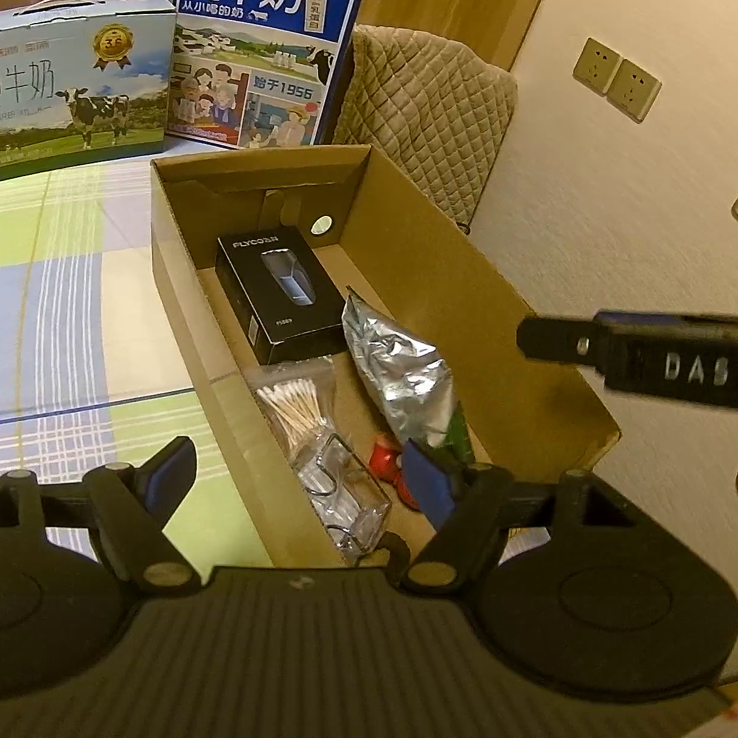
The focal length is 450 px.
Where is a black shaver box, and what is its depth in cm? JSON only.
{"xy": [287, 305], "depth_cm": 36.1}
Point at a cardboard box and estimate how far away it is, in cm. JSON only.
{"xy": [51, 83], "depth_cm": 39.2}
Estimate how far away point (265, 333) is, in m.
0.342
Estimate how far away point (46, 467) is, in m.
0.279
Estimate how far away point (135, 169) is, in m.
0.511
